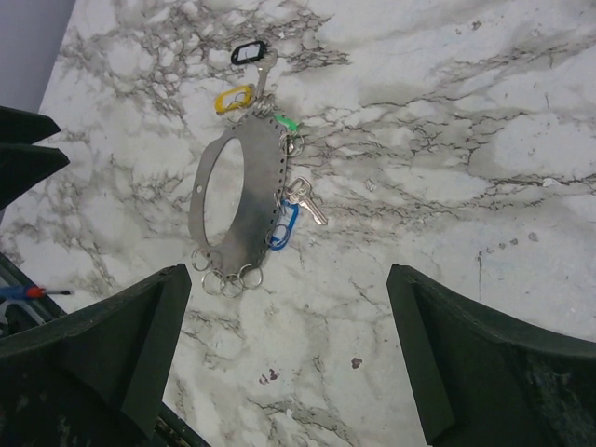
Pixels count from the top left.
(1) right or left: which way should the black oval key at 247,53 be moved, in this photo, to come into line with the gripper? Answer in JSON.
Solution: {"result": "right"}
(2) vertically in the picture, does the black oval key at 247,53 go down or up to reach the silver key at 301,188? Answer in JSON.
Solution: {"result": "down"}
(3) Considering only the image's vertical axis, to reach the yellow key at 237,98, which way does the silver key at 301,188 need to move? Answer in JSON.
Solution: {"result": "up"}
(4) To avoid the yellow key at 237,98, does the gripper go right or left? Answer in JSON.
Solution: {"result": "right"}
